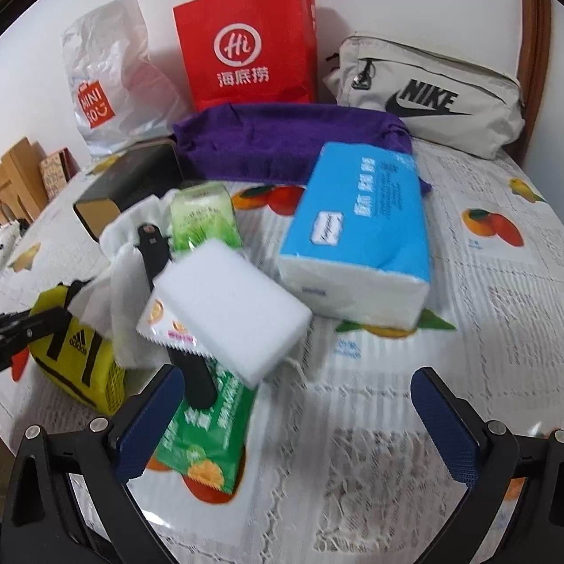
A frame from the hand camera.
Not the length, the width: how wide is the white sponge block in inches? A rough figure will do. Write numbers in words.
two inches
Compute the depth of the yellow pouch in camera coordinates. Report lengths in inches. A rough figure will do. Write numbers in words.
five inches
Which one is more in the foreground, the tissue pack or the green packet located at (201, 209)?
the tissue pack
From the camera, how far is the white sponge block in inches? A rough figure will do. Write numbers in words.
five inches
